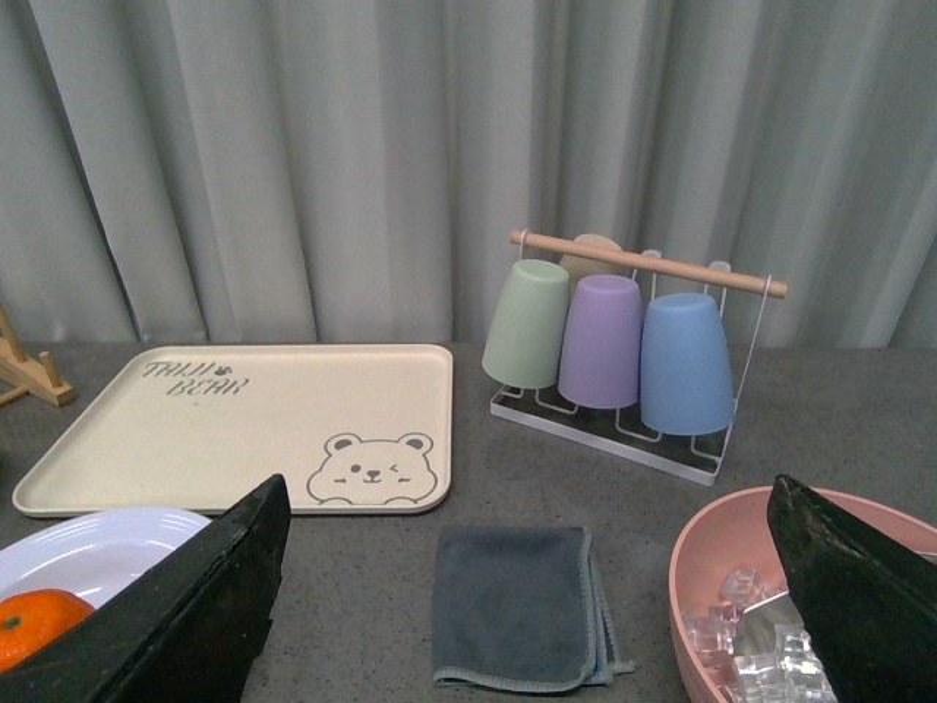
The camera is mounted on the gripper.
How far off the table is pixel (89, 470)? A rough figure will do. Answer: Its height is 0 in.
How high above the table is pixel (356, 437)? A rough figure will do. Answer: It's 0 in up.
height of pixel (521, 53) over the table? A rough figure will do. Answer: Its height is 13 in.
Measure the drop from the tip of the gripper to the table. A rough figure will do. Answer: The tips are 12 in up.
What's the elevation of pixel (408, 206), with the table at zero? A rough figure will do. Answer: It's 7 in up.
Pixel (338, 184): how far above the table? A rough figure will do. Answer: It's 8 in up.
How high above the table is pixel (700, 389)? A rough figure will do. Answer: Its height is 4 in.
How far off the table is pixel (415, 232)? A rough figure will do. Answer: It's 6 in up.
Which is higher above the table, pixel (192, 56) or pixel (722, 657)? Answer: It's pixel (192, 56).
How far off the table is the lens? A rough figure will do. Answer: It's 14 in up.
